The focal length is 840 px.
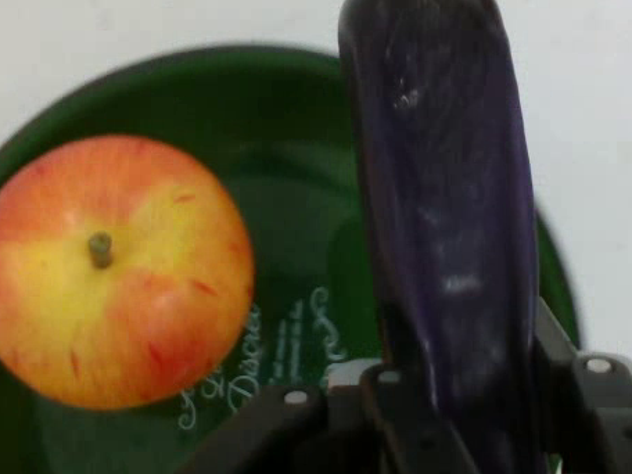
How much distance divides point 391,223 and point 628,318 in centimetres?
16.6

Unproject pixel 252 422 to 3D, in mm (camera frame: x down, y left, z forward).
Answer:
(30, 10, 137)

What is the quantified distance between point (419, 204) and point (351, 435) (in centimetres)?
5.4

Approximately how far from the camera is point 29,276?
0.765ft

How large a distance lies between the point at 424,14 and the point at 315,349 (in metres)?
0.15

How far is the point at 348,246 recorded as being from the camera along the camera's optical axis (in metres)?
0.31

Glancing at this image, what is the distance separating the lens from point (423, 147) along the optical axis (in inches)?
6.87

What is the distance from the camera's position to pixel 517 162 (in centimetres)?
17.8

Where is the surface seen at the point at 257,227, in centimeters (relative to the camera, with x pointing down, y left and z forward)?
(-0.3, 2.2, 31.0)

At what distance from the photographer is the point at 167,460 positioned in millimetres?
293

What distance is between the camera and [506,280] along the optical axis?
0.568 feet

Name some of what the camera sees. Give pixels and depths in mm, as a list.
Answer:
- green plate [302,100]: 299 mm
- red-yellow apple [111,272]: 235 mm
- dark purple eggplant [448,197]: 174 mm

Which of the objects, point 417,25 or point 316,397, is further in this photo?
point 417,25

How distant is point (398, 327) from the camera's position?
0.17 meters

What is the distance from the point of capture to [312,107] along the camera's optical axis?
0.30 meters

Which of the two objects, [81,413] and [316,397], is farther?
[81,413]

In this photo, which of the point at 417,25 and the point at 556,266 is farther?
the point at 556,266

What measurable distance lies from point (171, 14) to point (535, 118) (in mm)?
147
